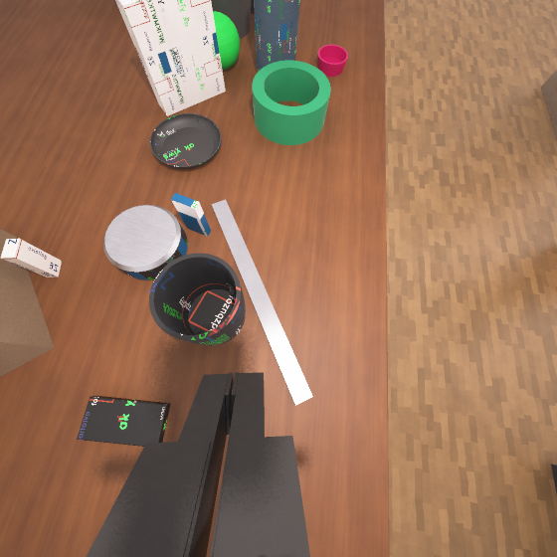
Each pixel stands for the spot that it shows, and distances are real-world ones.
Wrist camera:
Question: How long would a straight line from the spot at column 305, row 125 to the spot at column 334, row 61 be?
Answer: 18.8 centimeters

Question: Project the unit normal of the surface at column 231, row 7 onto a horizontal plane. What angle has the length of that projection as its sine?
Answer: 86°

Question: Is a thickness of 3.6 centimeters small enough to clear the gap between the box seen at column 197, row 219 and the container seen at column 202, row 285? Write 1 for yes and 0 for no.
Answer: 1

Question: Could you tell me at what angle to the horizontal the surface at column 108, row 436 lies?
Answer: 1°

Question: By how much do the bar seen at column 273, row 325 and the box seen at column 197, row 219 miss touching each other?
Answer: 1.3 centimeters

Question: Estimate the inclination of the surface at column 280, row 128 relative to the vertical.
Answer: 0°

